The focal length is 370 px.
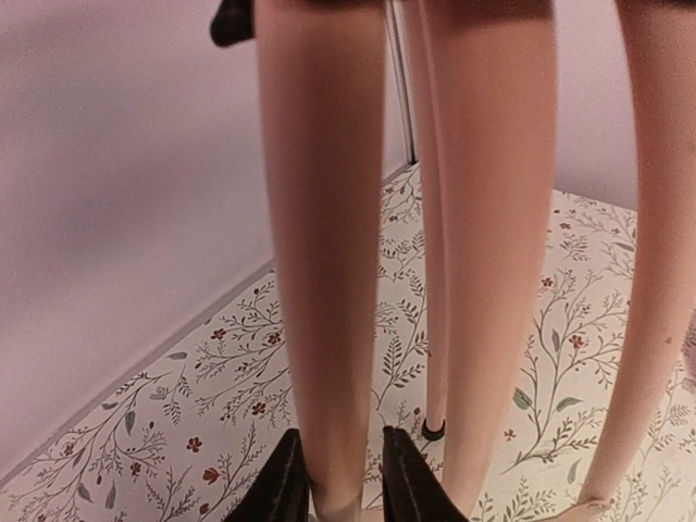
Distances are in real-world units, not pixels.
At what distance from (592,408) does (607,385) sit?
1.22 inches

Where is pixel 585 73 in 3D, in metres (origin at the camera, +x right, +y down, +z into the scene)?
(0.366, -0.278, 0.435)

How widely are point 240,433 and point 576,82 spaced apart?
644 mm

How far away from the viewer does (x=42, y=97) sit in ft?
0.857

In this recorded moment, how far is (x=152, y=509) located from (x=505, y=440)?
31.2 cm

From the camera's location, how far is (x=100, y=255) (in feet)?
1.171

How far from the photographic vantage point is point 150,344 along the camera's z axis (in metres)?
0.428

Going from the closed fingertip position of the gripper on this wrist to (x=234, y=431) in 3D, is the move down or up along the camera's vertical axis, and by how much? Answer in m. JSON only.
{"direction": "down", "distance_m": 0.113}

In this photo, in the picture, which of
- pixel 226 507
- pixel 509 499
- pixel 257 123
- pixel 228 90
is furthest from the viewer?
pixel 257 123

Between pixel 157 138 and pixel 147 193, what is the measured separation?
0.064m

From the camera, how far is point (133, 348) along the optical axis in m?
0.410

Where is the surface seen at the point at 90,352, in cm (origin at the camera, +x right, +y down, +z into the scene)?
(-30.8, 11.7, 36.8)

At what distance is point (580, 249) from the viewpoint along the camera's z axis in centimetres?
41.5

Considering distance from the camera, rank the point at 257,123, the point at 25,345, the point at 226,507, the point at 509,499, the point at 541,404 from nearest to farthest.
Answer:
the point at 509,499
the point at 226,507
the point at 541,404
the point at 25,345
the point at 257,123

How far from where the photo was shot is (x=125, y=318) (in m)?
0.396

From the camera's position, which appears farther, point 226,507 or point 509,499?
point 226,507

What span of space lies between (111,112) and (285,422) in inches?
14.31

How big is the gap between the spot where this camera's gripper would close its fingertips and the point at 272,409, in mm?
260

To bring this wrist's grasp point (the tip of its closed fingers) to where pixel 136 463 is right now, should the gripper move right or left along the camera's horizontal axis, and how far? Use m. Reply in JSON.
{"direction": "left", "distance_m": 0.207}

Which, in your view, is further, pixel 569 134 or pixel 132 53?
pixel 569 134

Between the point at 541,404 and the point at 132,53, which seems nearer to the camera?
the point at 541,404

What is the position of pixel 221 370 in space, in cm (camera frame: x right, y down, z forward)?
(-13.4, 12.4, 37.5)

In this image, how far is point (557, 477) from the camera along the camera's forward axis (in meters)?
0.219

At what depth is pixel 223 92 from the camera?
417 mm

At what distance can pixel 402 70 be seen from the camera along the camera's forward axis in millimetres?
653

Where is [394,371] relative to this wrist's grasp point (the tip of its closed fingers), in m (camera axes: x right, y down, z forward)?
(0.047, 0.058, 0.246)

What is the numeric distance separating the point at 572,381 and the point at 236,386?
0.328m
